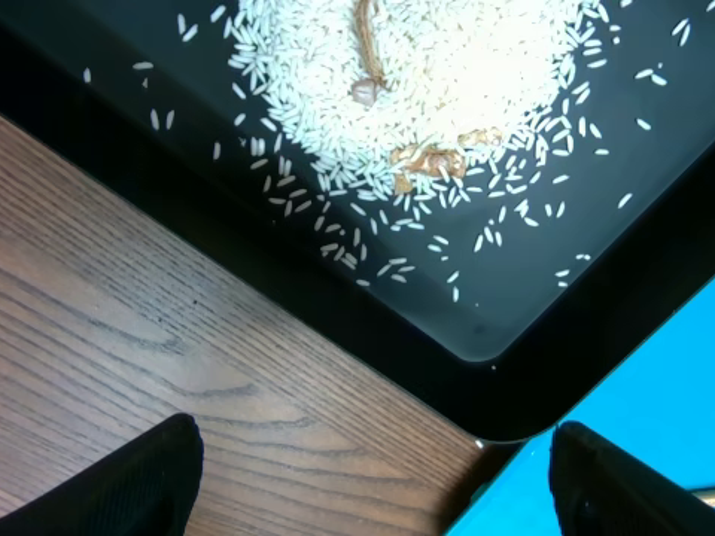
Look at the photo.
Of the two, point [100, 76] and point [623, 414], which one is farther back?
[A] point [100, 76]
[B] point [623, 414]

B

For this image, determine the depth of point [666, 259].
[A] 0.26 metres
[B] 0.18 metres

B

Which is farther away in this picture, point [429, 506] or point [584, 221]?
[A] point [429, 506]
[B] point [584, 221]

A

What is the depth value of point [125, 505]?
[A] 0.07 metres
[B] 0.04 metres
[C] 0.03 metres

A

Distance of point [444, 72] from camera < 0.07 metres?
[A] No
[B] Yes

A

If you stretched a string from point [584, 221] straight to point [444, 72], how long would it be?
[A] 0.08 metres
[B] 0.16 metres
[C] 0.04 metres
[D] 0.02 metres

A

